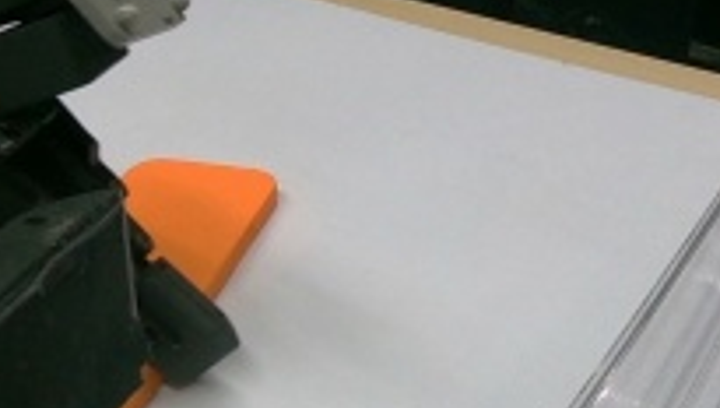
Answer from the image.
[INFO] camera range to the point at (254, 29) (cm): 56
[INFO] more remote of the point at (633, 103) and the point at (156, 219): point at (633, 103)
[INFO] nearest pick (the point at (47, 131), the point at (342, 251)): point at (47, 131)
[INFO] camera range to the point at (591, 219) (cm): 35
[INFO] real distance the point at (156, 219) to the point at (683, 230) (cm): 23
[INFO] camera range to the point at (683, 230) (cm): 34
